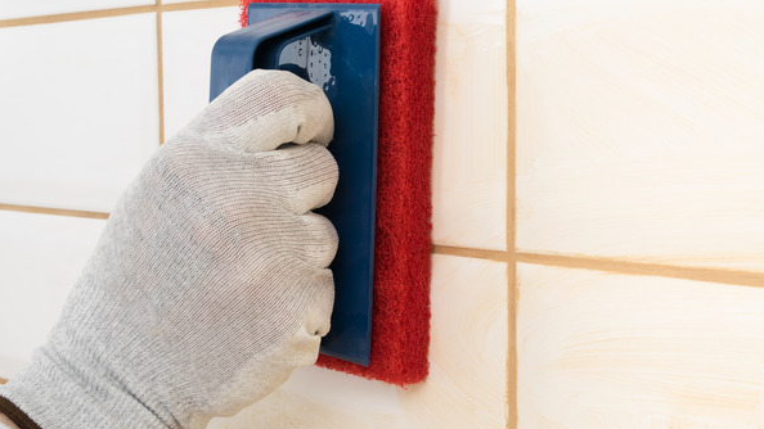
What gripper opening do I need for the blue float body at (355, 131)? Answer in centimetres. About 10.4 centimetres across.
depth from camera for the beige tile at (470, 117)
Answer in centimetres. Roughly 65.0 centimetres from the viewpoint.
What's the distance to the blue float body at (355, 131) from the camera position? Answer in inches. 25.8 inches from the camera.
